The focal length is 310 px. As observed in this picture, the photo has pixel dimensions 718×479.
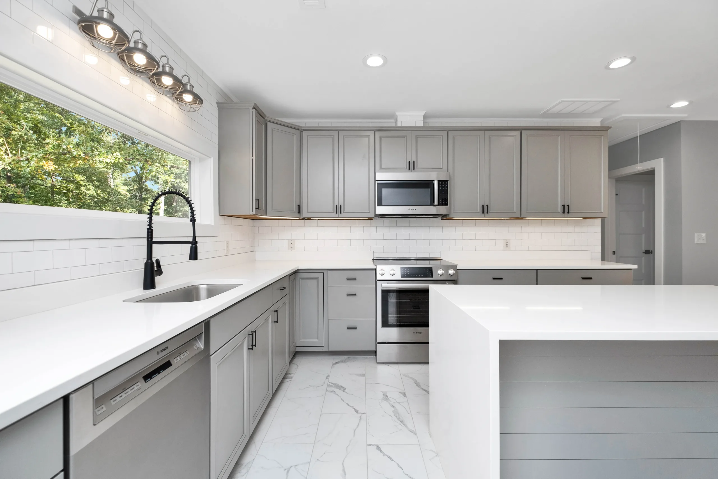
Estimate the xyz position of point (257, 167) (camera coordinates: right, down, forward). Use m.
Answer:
(-0.94, -0.67, 2.85)

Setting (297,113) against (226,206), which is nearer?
(226,206)

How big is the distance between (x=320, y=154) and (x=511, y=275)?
2288 millimetres

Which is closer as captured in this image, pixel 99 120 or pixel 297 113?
pixel 99 120

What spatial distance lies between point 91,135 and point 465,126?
3115mm

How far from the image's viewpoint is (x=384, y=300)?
2965mm

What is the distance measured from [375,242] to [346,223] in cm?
42

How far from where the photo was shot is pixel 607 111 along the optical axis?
3275mm

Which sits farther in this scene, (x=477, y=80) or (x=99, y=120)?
(x=477, y=80)

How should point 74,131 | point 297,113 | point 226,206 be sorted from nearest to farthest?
point 74,131 < point 226,206 < point 297,113

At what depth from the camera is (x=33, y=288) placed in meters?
1.19

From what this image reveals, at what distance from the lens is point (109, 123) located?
168 cm

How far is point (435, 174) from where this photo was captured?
3.20 meters

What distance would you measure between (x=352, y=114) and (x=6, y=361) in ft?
10.5

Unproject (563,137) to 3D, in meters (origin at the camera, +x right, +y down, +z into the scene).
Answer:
(2.18, -1.09, 3.28)

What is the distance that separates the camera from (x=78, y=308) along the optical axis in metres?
1.29

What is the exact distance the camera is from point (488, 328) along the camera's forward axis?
0.95 meters

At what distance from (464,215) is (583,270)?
1226 millimetres

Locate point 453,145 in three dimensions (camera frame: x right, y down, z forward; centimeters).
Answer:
(100, -100, 328)

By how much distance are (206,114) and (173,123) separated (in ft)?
1.75

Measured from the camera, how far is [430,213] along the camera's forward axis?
320cm

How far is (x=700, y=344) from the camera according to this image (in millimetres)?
1200

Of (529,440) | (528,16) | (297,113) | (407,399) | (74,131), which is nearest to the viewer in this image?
(529,440)
